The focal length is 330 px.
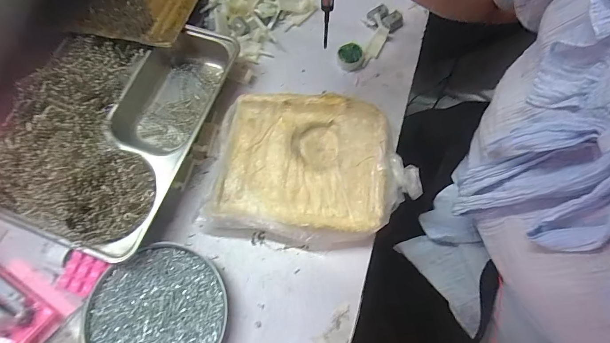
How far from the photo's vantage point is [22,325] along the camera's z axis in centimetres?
32.3

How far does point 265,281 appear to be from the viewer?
353 mm

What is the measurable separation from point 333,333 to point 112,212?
255mm

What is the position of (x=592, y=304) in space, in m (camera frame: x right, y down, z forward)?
(0.183, 0.085, 0.212)

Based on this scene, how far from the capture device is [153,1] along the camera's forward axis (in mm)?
430

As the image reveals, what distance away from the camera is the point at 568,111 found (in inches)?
9.12

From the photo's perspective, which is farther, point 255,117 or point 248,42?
point 248,42

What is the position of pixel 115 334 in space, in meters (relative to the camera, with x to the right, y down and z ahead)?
(-0.184, 0.158, 0.324)

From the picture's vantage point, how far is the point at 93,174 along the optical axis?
1.122ft

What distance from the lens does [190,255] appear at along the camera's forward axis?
0.351m

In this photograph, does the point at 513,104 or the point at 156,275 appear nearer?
the point at 513,104

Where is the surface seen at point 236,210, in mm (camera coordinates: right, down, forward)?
(-71, 40, 347)

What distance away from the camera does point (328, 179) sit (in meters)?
0.360

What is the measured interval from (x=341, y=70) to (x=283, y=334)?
1.063 feet

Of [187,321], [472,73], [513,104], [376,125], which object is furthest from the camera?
[472,73]

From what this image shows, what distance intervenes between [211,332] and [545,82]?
14.07 inches

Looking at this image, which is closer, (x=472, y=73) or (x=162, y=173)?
(x=162, y=173)

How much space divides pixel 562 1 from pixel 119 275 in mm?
453

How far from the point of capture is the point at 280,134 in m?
0.378

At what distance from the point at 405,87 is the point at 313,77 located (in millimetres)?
120

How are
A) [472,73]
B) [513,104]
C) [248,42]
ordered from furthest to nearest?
1. [472,73]
2. [248,42]
3. [513,104]

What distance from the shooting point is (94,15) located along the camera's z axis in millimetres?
413

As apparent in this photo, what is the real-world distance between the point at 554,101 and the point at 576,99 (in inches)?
0.56
